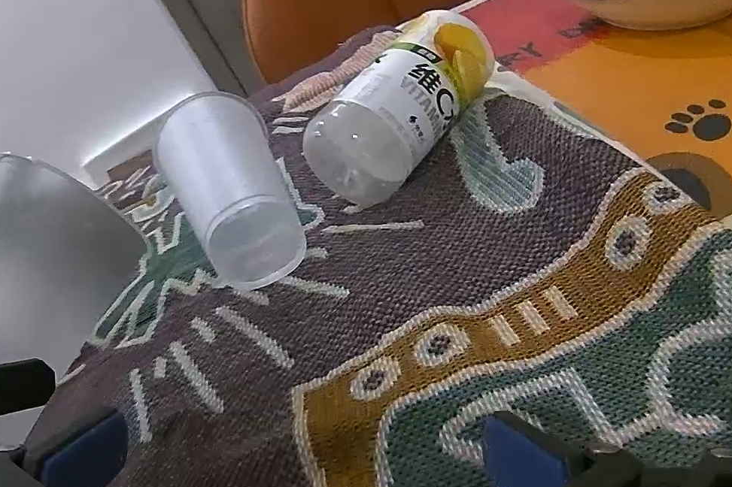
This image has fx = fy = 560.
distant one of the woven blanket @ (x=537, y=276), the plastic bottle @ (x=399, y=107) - The plastic bottle.
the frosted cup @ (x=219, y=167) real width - 2.3 inches.
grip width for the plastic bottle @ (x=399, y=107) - 2.2 inches.
